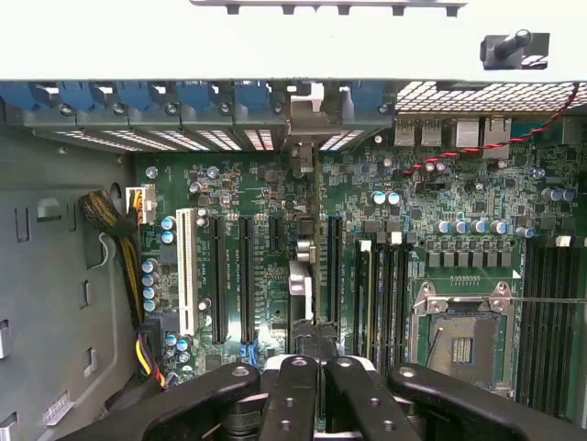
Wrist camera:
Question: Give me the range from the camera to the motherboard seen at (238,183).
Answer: 24.9 centimetres

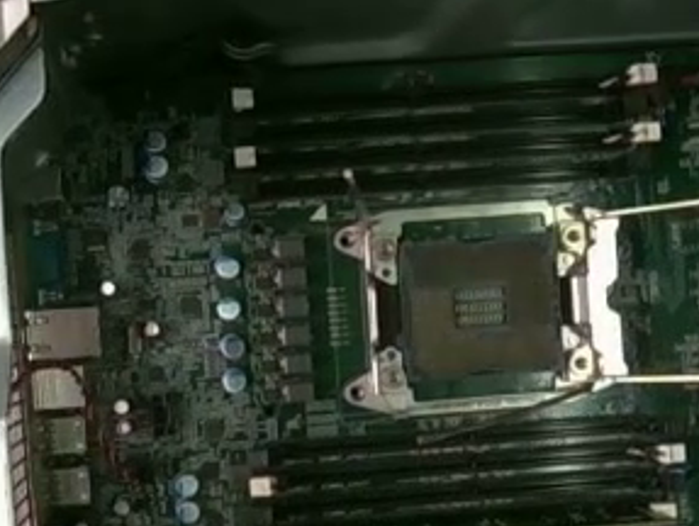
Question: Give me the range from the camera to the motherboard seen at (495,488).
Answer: 35.9 centimetres

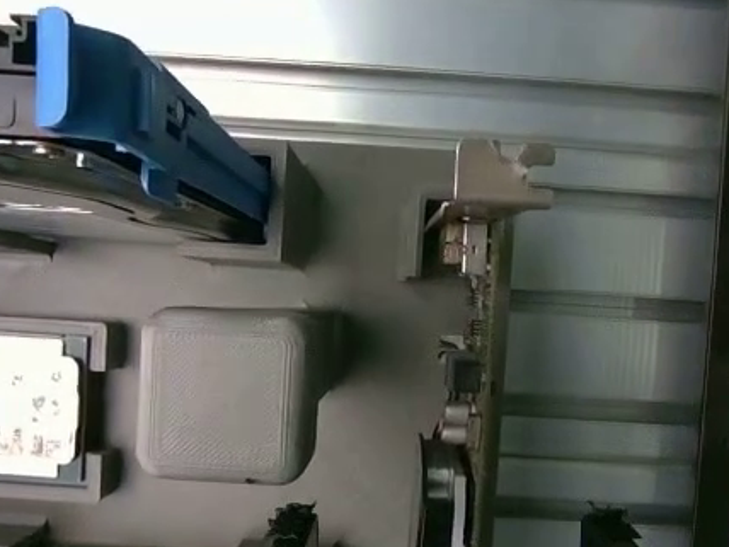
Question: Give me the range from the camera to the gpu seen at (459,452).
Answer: 17.8 centimetres

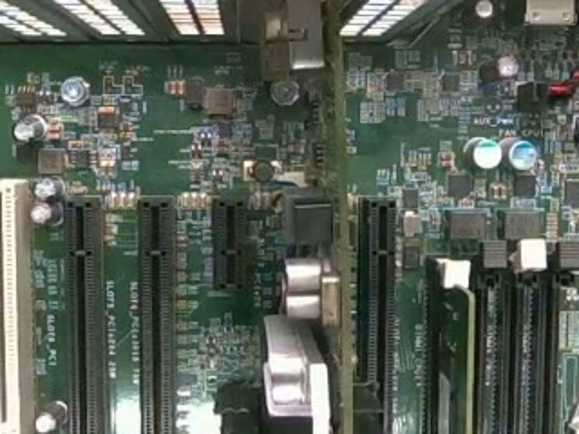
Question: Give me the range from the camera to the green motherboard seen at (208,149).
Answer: 19.9 centimetres

